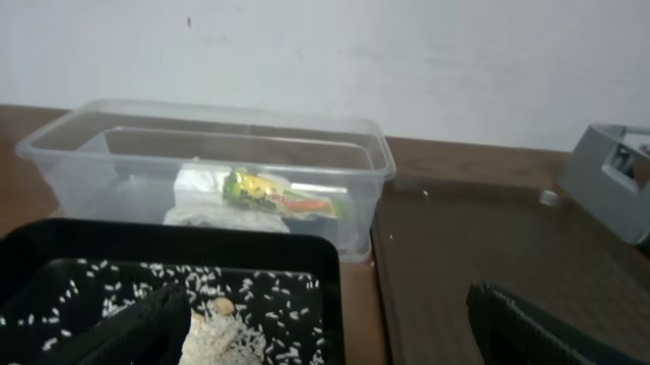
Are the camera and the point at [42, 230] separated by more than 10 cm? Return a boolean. true
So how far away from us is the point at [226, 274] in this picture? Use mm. About 302 mm from the camera.
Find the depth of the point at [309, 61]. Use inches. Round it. Its depth is about 22 in.
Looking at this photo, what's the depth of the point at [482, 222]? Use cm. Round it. It's roughly 41 cm from the lens.
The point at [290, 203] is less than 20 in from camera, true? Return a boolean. true
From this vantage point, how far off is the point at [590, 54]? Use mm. Close to 567 mm.
